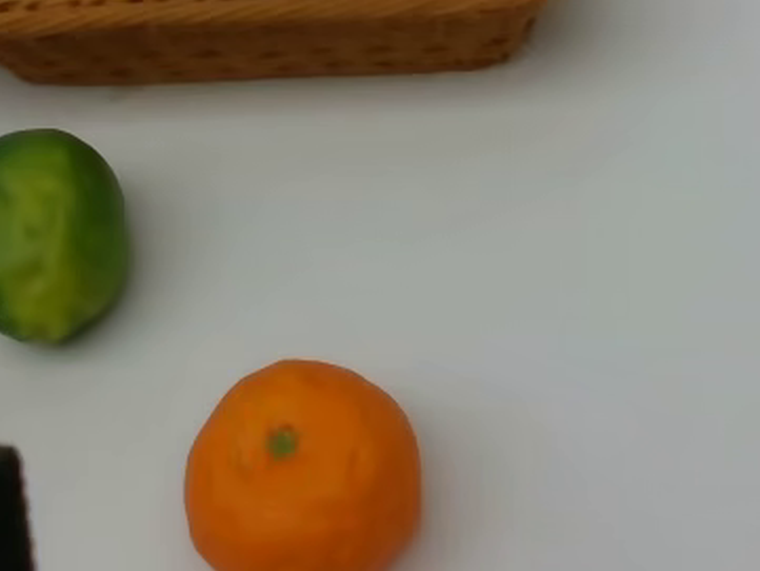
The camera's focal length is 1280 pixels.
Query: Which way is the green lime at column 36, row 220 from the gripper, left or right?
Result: Left, as far as I can tell.
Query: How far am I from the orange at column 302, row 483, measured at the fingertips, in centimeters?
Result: 24.8 cm in a straight line.
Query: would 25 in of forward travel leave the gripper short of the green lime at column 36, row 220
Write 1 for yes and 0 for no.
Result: 0
